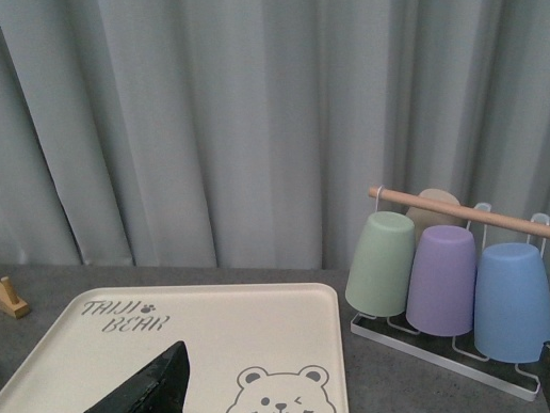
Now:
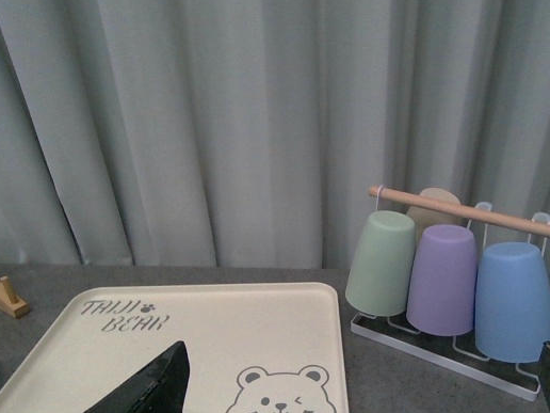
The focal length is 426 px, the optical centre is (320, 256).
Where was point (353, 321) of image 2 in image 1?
[353, 322]
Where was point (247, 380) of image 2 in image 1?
[247, 380]
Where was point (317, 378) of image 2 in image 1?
[316, 378]
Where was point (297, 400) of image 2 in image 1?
[297, 400]
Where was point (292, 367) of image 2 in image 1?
[292, 367]
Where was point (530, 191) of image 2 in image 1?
[529, 192]
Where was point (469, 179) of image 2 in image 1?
[468, 180]
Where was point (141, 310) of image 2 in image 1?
[141, 310]
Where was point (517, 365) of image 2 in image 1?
[516, 365]
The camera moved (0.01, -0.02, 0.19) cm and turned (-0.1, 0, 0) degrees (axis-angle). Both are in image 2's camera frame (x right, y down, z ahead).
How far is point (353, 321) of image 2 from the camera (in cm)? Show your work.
Same point in image 1: (353, 322)
Lens distortion: small
Without the rotation = (353, 322) rotated by (0.1, 0, 0) degrees = (353, 321)
Parallax in x = 353 − 353 = 0 px, too small to triangulate
Depth ≈ 56.1 cm
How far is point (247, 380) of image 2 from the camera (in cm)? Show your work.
Same point in image 1: (247, 380)
Lens distortion: small
Without the rotation = (247, 380) rotated by (0.1, 0, 0) degrees = (247, 379)
Parallax in y = 379 − 380 = -1 px, too small to triangulate
Depth ≈ 49.0 cm
